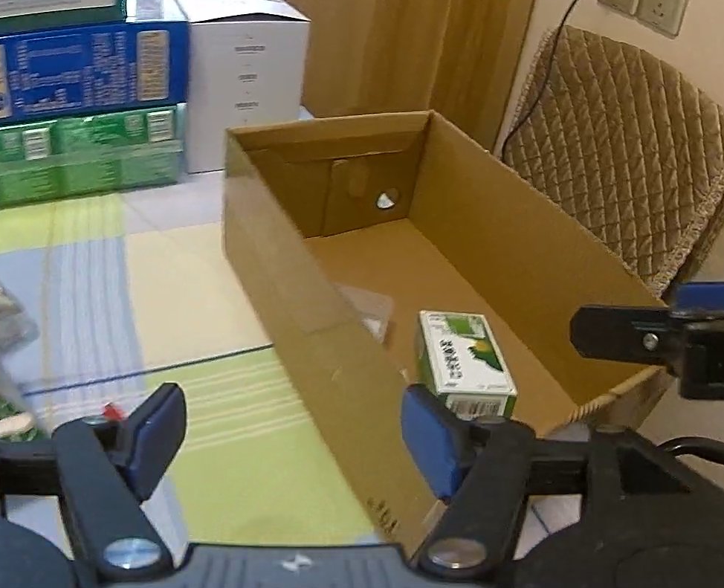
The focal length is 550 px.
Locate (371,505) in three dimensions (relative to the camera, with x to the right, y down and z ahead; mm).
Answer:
(8, 127, 319)

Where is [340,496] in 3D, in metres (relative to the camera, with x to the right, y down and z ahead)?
(-0.011, 0.129, 0.339)

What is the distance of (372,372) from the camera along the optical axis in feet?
0.911

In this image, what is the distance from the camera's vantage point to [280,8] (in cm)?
53.2

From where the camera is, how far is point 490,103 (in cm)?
98.5

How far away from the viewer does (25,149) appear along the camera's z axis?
17.69 inches

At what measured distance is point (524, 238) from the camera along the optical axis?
1.452ft

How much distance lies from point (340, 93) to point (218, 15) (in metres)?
0.344

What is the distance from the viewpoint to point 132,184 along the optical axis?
0.532m

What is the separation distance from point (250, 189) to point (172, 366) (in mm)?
142

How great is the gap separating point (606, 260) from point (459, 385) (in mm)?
140

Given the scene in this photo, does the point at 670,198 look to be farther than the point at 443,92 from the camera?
No

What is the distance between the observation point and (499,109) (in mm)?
1008

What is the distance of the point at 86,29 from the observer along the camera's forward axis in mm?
412

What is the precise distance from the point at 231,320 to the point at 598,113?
2.128 ft

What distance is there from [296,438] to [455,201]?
26.6 cm

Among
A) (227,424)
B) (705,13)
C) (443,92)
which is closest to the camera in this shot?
(227,424)

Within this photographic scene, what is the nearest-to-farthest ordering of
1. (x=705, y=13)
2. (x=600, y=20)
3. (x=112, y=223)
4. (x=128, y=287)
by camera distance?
(x=128, y=287) < (x=112, y=223) < (x=705, y=13) < (x=600, y=20)

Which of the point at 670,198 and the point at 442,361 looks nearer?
the point at 442,361

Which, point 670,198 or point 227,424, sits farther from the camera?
point 670,198

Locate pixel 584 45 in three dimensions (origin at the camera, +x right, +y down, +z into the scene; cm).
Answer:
(36.1, -38.0, 76.4)

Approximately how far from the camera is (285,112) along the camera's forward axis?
588 millimetres

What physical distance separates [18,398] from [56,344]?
0.234 ft
